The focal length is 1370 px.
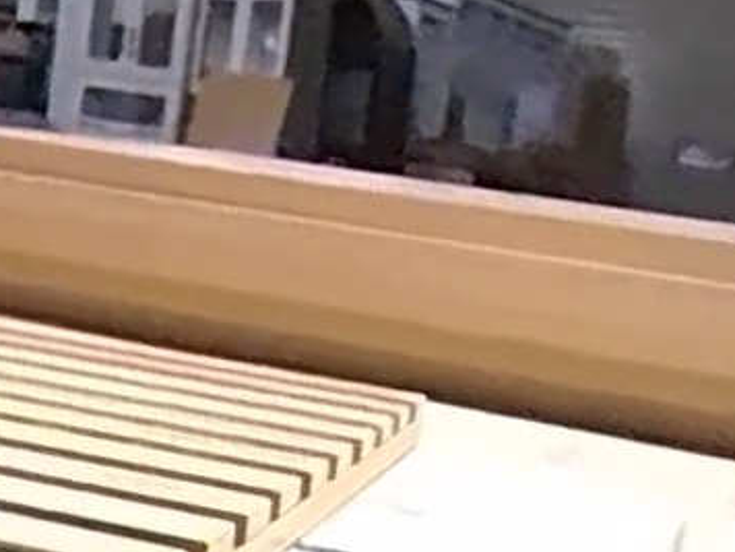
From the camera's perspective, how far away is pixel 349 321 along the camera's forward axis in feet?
2.476

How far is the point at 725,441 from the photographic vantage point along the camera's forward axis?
690 millimetres

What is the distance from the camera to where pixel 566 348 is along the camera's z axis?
70.0 centimetres

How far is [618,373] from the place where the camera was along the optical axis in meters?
0.694

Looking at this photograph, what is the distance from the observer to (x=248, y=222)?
0.762 m

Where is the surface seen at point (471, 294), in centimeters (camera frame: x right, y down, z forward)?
(5.4, 1.0, 70.6)

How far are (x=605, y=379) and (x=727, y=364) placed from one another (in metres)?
0.065

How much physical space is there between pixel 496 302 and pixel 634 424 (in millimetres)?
96

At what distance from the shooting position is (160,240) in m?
0.803

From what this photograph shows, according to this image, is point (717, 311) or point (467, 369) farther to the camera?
point (467, 369)

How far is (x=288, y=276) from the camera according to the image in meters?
0.763

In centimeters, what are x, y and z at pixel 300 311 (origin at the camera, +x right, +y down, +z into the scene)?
(-3.8, 2.0, 77.0)

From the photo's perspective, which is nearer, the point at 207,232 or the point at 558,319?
the point at 558,319

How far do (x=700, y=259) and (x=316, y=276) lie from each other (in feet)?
0.681

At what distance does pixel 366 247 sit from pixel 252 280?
8.1 centimetres

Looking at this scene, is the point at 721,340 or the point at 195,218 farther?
the point at 195,218

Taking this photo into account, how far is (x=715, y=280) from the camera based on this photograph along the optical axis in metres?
0.669

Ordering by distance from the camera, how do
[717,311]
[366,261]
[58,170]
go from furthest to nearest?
[58,170] → [366,261] → [717,311]

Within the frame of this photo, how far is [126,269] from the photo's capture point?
32.04 inches

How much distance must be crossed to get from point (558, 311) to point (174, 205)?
23.5 cm

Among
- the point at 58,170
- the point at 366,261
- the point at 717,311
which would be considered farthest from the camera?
the point at 58,170

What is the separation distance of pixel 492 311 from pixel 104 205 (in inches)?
10.13

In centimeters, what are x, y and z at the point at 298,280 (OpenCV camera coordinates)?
(-3.8, 0.2, 75.8)
